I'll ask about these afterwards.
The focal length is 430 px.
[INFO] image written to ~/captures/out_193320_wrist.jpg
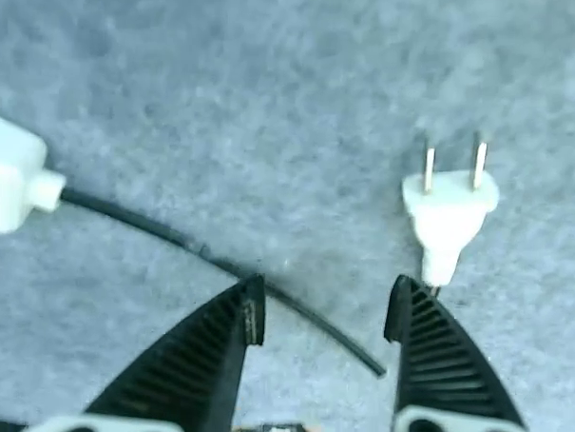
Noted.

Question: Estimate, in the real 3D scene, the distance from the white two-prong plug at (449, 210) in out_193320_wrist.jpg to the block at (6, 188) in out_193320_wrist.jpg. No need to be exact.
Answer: approximately 12 centimetres

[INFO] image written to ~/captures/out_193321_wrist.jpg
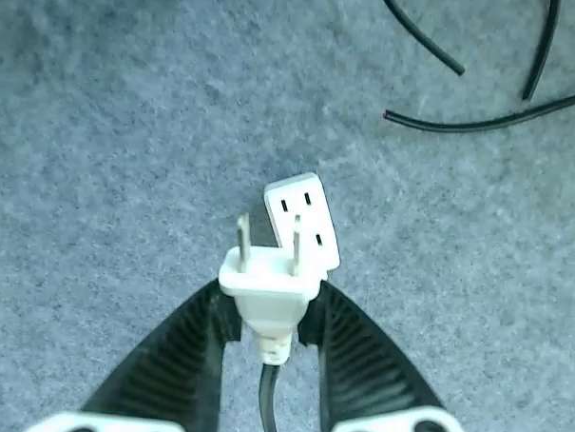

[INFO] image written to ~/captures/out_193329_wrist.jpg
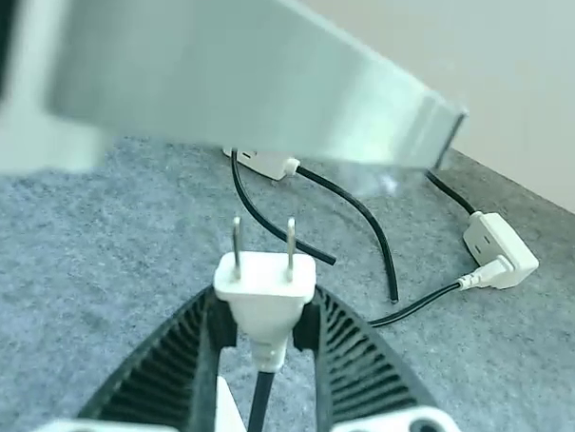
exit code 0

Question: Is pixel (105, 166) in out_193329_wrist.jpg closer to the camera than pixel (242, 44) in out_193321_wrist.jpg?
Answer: no

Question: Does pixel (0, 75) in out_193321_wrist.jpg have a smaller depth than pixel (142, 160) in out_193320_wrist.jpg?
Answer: no

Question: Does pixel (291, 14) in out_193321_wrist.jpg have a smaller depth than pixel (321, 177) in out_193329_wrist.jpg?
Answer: yes

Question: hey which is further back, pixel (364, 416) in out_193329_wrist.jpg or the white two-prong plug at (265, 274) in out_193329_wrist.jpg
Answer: the white two-prong plug at (265, 274) in out_193329_wrist.jpg

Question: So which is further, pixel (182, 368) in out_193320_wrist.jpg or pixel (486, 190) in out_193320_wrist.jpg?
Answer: pixel (486, 190) in out_193320_wrist.jpg

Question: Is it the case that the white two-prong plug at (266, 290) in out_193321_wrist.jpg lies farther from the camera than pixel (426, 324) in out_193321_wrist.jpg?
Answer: no

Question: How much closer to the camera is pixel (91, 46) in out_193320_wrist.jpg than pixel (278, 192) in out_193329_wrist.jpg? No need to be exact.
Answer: 19 centimetres

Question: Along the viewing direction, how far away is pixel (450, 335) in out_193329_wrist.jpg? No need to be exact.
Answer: approximately 26 centimetres

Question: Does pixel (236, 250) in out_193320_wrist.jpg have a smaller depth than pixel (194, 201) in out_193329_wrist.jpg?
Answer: yes

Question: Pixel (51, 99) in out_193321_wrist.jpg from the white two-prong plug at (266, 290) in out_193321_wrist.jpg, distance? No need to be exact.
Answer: approximately 17 centimetres

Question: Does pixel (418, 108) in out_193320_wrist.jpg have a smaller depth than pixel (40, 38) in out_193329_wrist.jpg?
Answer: no

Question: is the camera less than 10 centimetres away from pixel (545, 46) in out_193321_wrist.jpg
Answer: no

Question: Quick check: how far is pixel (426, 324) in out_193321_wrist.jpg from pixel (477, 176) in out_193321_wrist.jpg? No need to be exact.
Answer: approximately 9 centimetres

